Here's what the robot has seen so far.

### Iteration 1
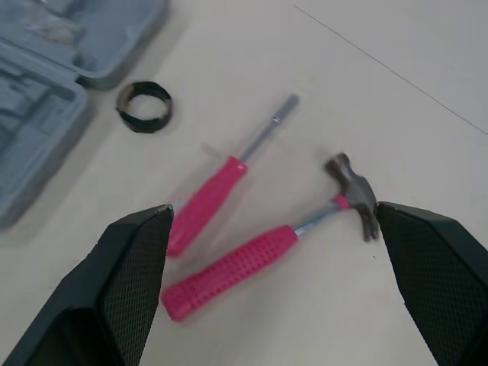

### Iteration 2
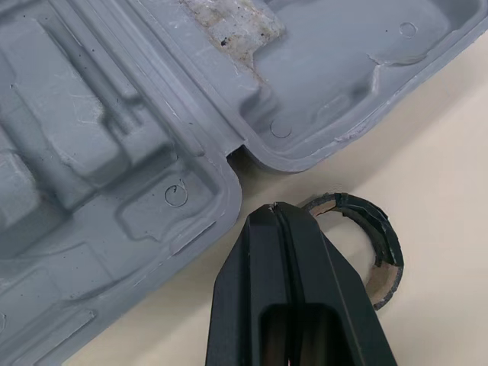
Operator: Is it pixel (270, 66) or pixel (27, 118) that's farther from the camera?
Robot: pixel (270, 66)
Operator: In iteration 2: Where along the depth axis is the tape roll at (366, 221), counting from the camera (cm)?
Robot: roughly 10.3 centimetres
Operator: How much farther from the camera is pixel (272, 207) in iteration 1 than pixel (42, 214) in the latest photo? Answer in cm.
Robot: 14.9 centimetres
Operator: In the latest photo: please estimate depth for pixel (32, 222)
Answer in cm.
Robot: roughly 8.8 centimetres
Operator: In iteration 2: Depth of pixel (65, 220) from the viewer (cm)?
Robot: roughly 9.5 centimetres
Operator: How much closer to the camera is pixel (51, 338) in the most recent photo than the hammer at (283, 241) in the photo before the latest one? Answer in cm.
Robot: 13.4 centimetres
